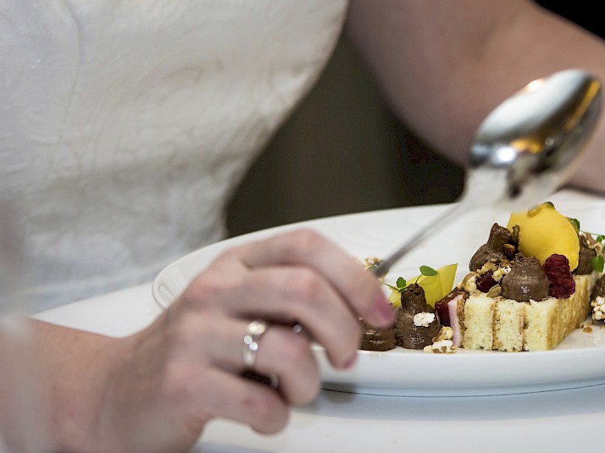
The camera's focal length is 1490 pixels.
the silver spoon - width ... 0.038 metres
true distance the dessert at pixel 525,289 to the silver spoon at pixel 523,148 ... 0.132 metres
the silver spoon or the dessert nearer camera ... the silver spoon
